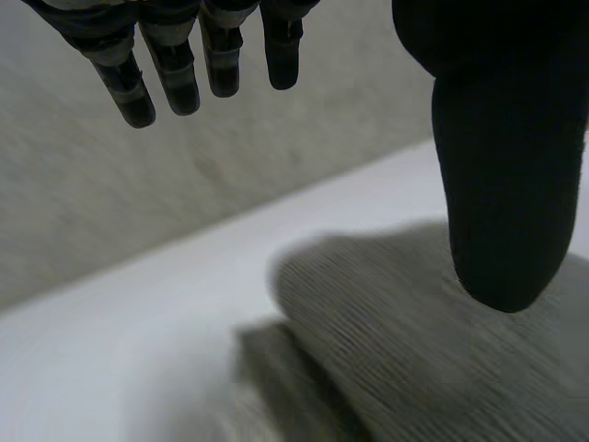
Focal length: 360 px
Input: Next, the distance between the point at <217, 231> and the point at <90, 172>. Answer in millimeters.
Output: 227mm.
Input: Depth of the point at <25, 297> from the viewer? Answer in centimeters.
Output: 53.3cm.
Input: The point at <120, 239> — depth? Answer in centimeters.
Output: 58.9cm.
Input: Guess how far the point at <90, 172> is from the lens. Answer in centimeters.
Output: 55.9cm.
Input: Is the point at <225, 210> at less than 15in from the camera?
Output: No.
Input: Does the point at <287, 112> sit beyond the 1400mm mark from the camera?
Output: No.
